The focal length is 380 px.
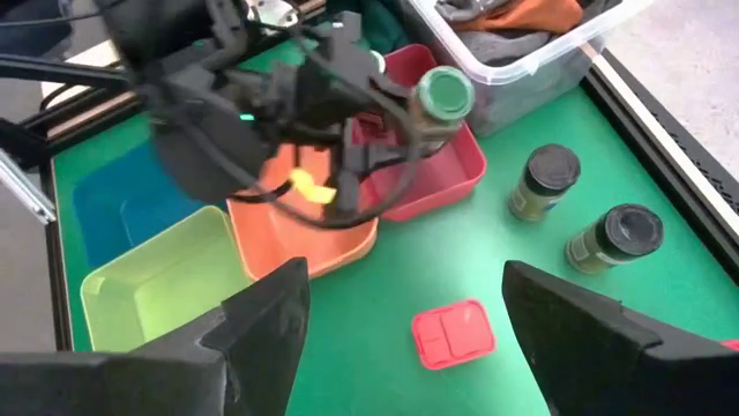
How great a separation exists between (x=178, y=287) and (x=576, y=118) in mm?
536

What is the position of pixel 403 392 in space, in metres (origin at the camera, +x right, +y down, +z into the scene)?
(0.033, 0.191, 0.392)

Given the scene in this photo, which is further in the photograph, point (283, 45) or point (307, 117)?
point (283, 45)

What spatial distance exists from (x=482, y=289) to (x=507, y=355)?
0.231ft

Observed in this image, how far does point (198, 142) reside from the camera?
0.222 meters

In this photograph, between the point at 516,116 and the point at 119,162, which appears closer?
the point at 516,116

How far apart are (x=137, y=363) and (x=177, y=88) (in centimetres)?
20.7

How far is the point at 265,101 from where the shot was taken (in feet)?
0.899

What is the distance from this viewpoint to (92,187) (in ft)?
1.604

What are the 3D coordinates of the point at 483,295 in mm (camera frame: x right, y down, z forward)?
(121, 93, 408)

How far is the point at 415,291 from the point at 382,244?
0.219 ft

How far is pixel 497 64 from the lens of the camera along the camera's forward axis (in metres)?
0.345

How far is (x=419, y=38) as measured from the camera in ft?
1.465

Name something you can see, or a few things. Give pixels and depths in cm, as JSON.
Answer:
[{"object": "pink box", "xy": [453, 333], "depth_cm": 32.2}, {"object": "magenta tray", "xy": [445, 173], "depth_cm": 45.5}]

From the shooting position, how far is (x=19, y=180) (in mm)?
516

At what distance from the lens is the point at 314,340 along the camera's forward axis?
1.392ft

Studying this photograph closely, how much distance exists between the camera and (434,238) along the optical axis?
0.436 metres

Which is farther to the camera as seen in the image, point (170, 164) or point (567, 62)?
point (567, 62)
